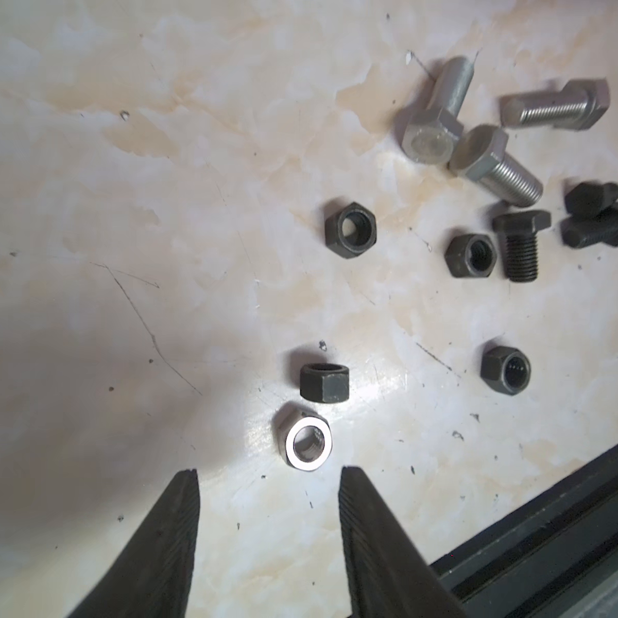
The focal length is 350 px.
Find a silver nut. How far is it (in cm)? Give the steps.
Pixel: (303, 428)
Edge pixels: (279, 423), (328, 456)
Span in the image = sqrt((328 - 279)**2 + (456 - 423)**2) = 59 px
Physical span ~ 2.5 cm
Distance = focal length * physical span / span in the image = 350 * 2.5 / 59 = 14.8 cm
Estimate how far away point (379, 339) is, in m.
0.170
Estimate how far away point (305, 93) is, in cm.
16.2
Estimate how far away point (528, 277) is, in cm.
18.1
